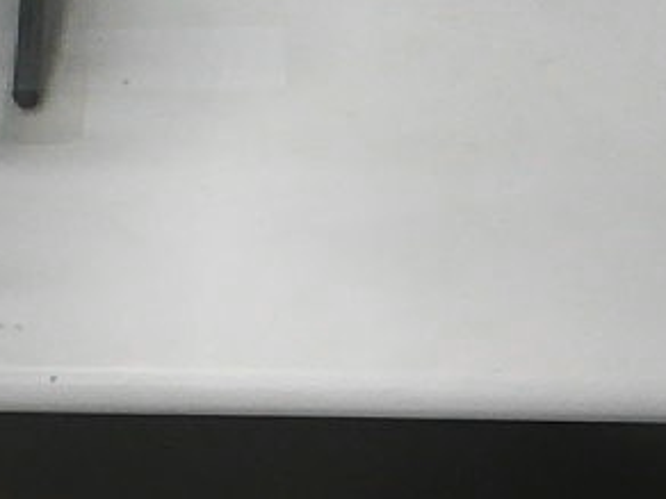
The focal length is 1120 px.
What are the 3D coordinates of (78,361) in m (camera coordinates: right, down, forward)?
(-0.085, 0.037, 0.370)

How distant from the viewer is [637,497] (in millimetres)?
1090

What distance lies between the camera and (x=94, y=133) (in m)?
0.41

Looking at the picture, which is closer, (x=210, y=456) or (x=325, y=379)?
(x=325, y=379)

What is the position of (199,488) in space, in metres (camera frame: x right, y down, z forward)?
(-0.132, 0.236, 1.091)

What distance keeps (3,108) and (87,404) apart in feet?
0.40

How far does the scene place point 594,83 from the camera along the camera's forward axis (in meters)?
0.43

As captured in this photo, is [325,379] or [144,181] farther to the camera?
[144,181]

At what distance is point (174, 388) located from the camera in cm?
36.8

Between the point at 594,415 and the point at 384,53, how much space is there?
0.517 feet

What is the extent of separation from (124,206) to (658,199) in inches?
7.39

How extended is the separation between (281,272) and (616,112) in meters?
0.14

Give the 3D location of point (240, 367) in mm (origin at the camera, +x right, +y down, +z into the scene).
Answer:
(-31, 39, 370)

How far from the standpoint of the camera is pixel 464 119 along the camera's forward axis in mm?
418

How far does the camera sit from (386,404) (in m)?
0.37

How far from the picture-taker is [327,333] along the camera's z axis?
37.6 centimetres

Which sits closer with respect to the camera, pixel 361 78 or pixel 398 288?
pixel 398 288

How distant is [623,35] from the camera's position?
43.7cm

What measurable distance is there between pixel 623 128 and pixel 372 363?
130mm

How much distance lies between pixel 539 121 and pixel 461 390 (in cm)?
11.0

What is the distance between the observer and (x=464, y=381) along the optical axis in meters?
0.37

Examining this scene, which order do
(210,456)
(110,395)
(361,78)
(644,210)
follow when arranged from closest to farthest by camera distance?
(110,395), (644,210), (361,78), (210,456)

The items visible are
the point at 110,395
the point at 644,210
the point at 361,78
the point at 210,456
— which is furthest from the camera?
the point at 210,456
